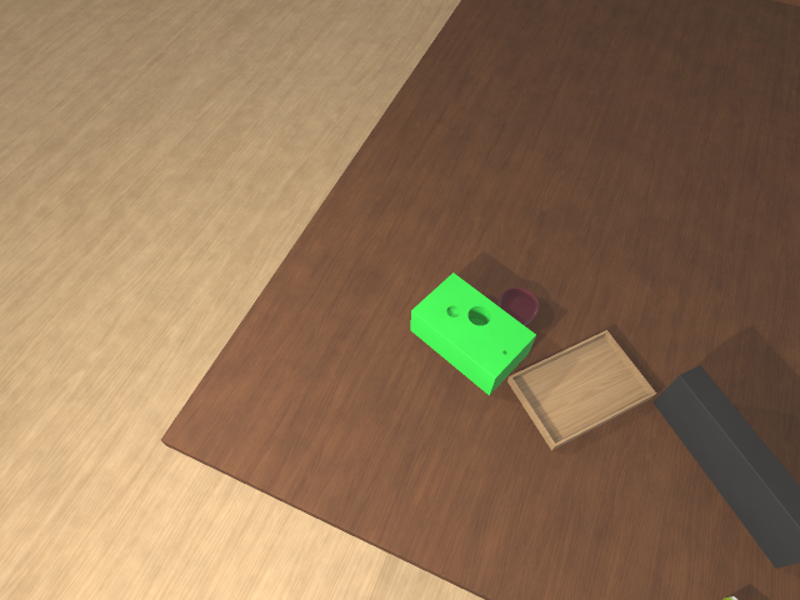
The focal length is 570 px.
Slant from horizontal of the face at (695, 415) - 90 deg
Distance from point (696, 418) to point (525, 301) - 30.6 cm
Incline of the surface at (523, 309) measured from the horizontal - 0 deg
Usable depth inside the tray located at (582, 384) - 1.4 cm
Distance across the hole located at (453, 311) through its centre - 2.1 cm
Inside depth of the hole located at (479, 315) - 3.8 cm
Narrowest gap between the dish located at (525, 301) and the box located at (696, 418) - 21.5 cm
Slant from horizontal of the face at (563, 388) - 0 deg
